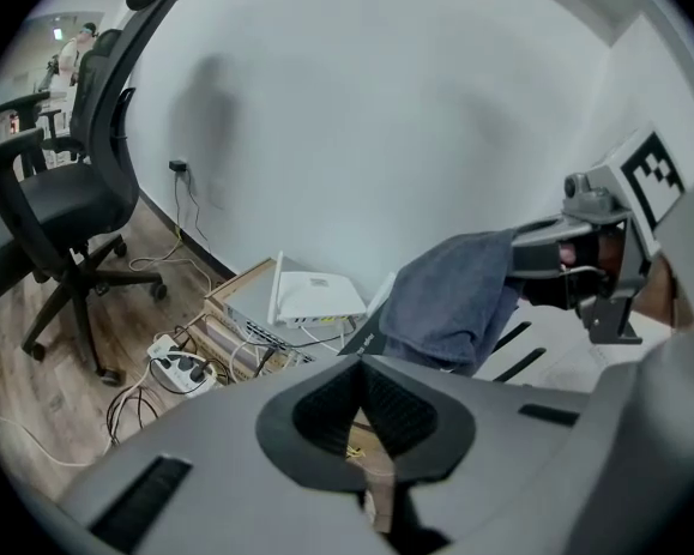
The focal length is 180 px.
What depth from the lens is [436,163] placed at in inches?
11.92

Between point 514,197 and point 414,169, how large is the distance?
9.00 inches

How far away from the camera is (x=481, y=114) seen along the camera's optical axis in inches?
8.62

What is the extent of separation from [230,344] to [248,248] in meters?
0.359

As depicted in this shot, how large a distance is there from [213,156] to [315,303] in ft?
2.037

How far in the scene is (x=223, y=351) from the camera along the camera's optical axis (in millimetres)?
369

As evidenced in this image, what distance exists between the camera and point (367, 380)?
0.321ft

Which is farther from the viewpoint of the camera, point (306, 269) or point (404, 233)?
point (306, 269)

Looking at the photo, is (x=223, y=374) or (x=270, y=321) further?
(x=223, y=374)

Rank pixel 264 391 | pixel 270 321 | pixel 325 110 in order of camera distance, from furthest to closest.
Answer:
pixel 325 110 → pixel 270 321 → pixel 264 391

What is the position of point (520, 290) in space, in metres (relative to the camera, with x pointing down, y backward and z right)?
(0.013, -0.109, 0.138)

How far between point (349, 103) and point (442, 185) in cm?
27.2

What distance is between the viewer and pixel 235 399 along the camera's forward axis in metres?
0.058

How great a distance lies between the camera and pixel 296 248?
1.743 ft

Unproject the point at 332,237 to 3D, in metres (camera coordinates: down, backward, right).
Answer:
(-0.105, -0.474, -0.039)

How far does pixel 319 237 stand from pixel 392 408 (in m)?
0.456

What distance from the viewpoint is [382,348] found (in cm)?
30.0

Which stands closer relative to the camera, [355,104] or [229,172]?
[355,104]

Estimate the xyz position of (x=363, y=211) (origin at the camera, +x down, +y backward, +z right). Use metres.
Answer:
(-0.157, -0.410, 0.039)

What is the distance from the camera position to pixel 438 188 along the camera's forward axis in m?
0.328

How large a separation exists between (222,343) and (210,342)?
0.035 m

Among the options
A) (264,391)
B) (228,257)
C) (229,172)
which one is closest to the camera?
(264,391)

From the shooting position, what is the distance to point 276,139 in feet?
1.266
